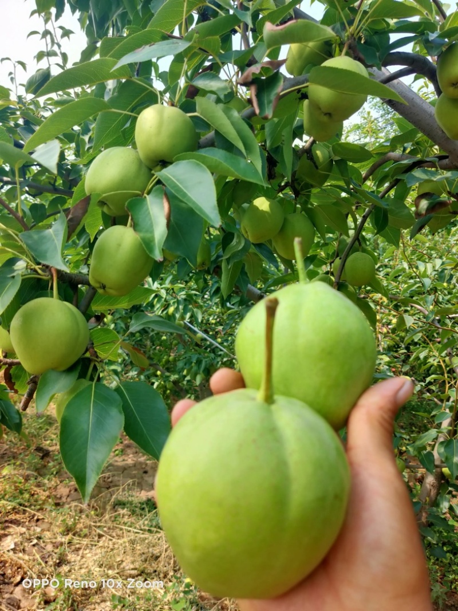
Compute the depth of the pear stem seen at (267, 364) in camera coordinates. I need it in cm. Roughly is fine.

The depth is 20 cm.

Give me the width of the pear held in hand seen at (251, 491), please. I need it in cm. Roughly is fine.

Approximately 7 cm.

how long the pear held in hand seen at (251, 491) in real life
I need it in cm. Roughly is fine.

10 cm or so.

